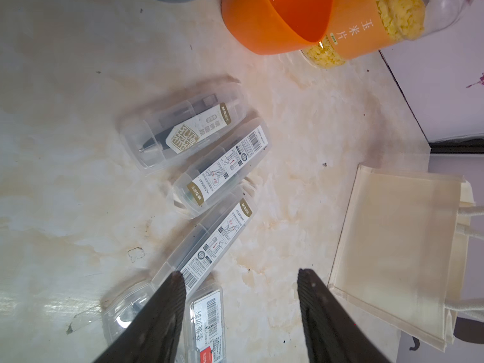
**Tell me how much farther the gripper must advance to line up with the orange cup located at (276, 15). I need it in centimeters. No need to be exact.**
about 16 centimeters

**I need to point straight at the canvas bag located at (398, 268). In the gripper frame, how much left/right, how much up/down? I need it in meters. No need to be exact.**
0.24 meters right and 0.19 meters down

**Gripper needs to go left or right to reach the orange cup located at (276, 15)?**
right

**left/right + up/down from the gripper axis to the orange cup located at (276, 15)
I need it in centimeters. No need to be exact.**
3 centimeters right and 11 centimeters up

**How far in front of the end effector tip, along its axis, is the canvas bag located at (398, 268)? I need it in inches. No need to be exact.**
about 6 inches

